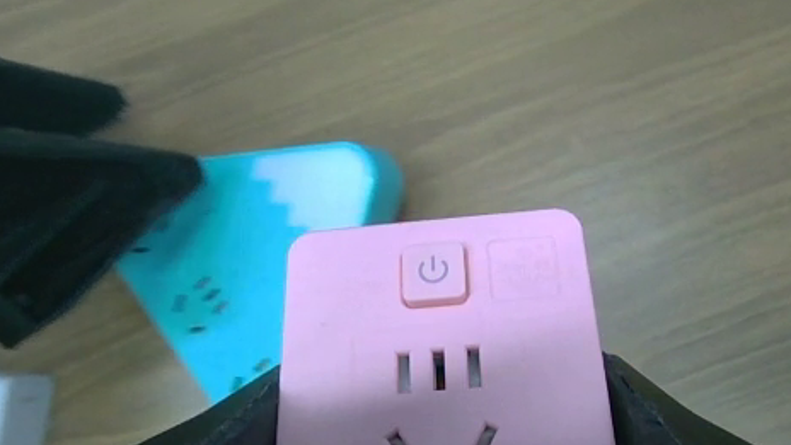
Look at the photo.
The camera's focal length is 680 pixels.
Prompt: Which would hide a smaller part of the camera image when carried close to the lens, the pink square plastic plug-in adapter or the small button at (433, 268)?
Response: the small button

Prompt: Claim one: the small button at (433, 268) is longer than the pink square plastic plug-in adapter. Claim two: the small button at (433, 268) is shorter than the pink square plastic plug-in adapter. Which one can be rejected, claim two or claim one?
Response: claim one

